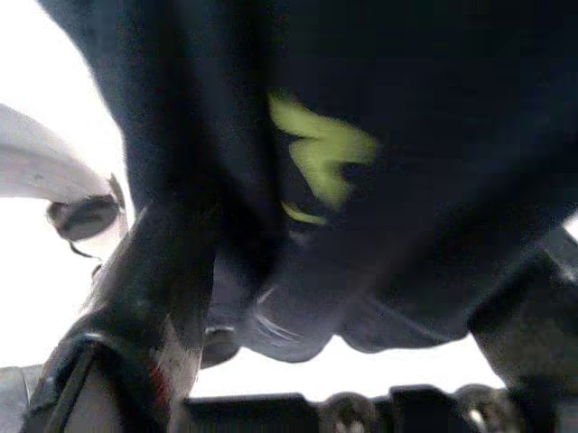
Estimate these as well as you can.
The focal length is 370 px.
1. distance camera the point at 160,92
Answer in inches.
Approx. 2.7 in.
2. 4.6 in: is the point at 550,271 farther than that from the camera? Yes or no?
No.
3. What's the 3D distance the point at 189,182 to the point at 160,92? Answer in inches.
Approx. 0.8 in.
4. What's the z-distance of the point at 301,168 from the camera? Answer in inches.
Approx. 2.9 in.
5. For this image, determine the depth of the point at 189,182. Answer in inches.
Approx. 3.2 in.
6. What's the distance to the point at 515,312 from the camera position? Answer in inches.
Approx. 2.7 in.
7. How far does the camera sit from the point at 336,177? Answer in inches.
Approx. 2.8 in.
